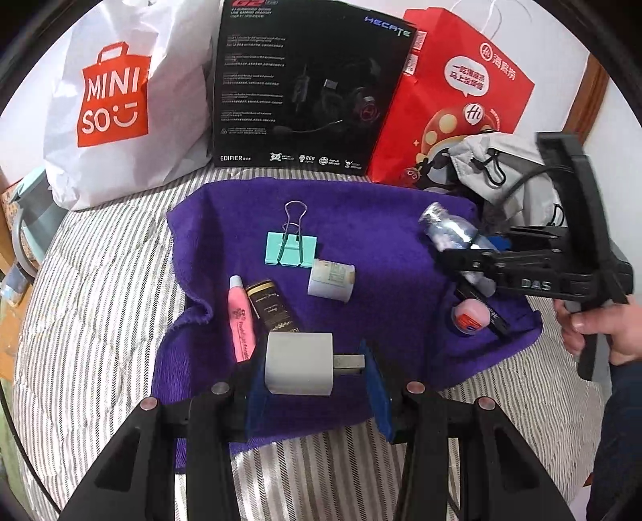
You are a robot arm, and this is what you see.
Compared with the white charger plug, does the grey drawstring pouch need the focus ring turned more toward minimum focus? no
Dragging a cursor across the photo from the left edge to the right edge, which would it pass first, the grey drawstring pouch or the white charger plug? the white charger plug
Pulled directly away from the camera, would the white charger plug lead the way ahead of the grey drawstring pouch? no
